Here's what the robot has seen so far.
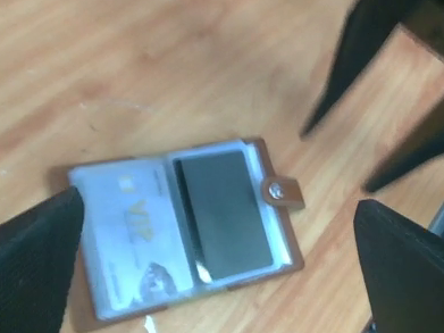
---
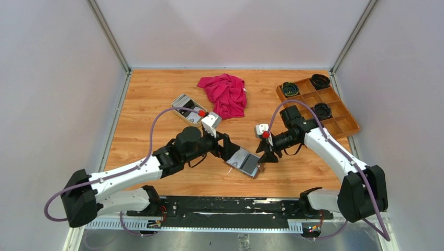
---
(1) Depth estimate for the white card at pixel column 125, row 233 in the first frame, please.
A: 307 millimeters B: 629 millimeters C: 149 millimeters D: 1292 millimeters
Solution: A
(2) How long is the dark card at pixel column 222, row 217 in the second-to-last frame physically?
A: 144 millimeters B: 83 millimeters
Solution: B
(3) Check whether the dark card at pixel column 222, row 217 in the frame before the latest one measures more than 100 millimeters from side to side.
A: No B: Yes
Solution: A
